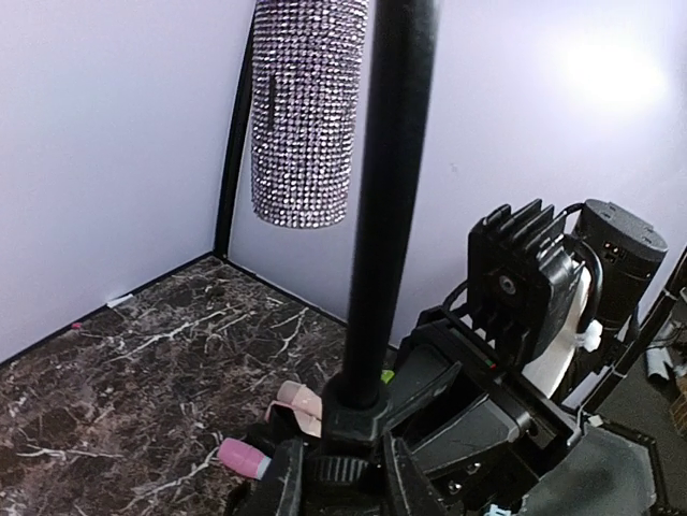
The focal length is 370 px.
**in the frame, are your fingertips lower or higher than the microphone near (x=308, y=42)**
lower

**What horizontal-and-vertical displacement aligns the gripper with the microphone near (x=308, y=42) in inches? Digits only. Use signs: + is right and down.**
[0, -4]

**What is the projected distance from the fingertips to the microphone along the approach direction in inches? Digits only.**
2

